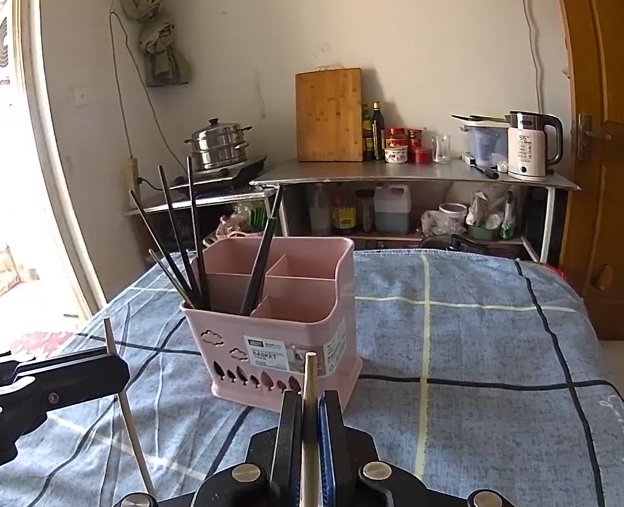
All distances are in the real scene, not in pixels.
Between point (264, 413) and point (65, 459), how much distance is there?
0.226 m

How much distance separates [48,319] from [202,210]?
1.669 meters

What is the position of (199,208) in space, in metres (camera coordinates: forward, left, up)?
(1.536, 0.498, 0.211)

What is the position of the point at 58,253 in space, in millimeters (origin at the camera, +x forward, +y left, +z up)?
(1268, 1100, 50)

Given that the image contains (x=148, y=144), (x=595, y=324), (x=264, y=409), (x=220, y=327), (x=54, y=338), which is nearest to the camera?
(x=220, y=327)

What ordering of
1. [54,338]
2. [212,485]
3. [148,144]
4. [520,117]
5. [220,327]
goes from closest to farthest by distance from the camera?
[212,485]
[220,327]
[520,117]
[148,144]
[54,338]

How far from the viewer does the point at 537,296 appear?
1.422 feet

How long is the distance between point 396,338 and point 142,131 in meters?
1.606

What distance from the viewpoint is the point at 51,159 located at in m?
1.117

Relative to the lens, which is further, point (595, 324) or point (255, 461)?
point (595, 324)

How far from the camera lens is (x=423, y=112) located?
56.97 inches

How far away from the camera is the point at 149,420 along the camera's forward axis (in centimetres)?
30.5

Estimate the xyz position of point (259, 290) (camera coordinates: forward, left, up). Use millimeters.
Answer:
(293, 44, -31)

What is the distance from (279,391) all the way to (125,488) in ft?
0.571

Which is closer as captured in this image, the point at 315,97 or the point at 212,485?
the point at 212,485

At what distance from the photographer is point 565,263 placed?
1176 millimetres

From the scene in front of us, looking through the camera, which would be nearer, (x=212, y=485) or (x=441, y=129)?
(x=212, y=485)

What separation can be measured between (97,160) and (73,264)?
0.457 meters

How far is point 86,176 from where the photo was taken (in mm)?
1246

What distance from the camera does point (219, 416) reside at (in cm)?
30.9

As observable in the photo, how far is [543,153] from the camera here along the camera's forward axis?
3.225 feet

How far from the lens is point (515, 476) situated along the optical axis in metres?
0.201

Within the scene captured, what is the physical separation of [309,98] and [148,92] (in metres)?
0.799
